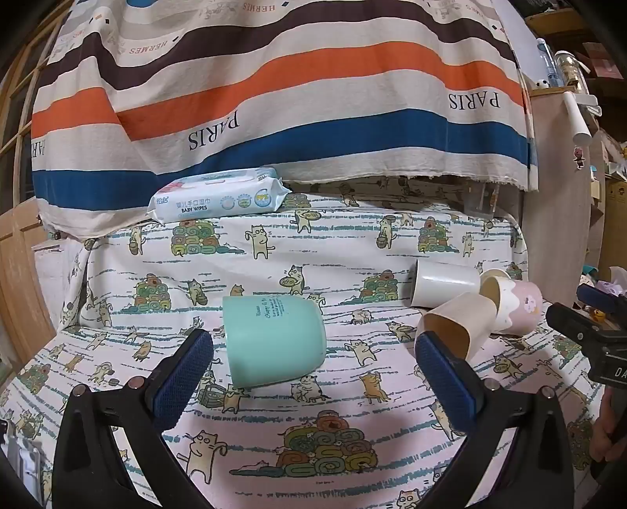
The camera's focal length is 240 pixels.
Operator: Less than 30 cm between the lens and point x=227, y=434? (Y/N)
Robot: Y
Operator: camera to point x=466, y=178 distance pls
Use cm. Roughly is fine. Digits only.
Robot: 40
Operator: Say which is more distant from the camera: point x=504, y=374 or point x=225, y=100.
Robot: point x=225, y=100
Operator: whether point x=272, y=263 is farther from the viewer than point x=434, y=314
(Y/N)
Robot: Y
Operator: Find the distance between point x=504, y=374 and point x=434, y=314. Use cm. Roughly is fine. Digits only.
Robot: 13
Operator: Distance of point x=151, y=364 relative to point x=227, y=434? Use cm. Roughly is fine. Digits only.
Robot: 15
